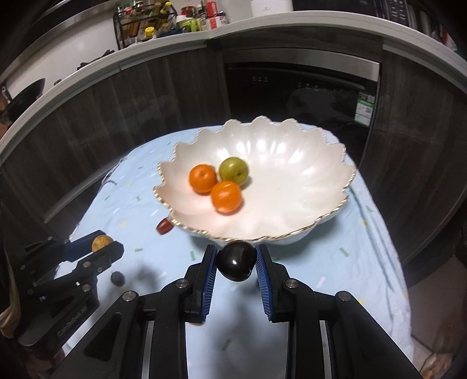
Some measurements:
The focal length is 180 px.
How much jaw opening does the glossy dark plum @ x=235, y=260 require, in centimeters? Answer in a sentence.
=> The real-world width of the glossy dark plum @ x=235, y=260 is close to 2.4 centimeters.
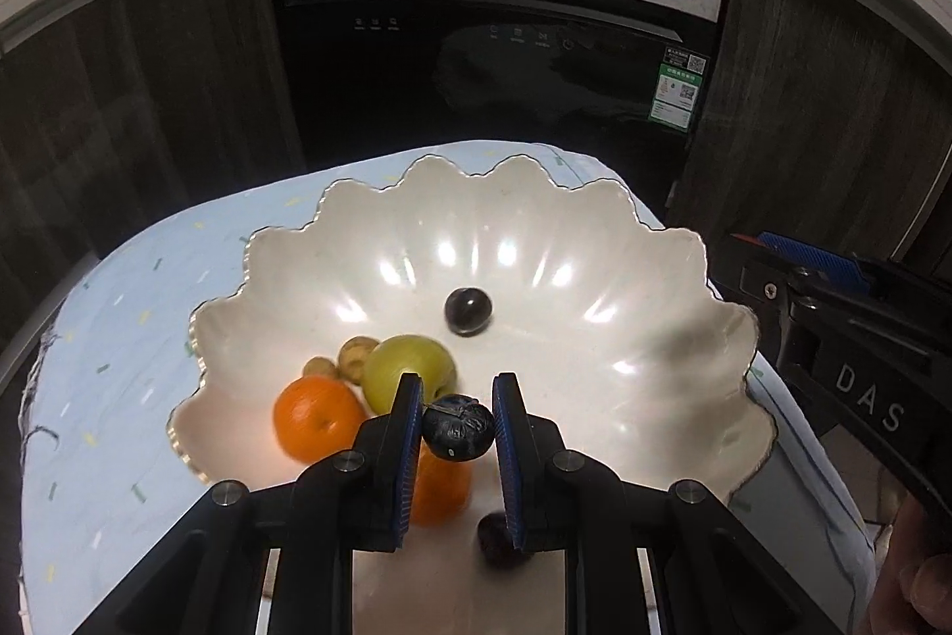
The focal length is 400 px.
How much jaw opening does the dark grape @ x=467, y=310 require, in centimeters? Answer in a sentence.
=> The real-world width of the dark grape @ x=467, y=310 is close to 2.8 centimeters.
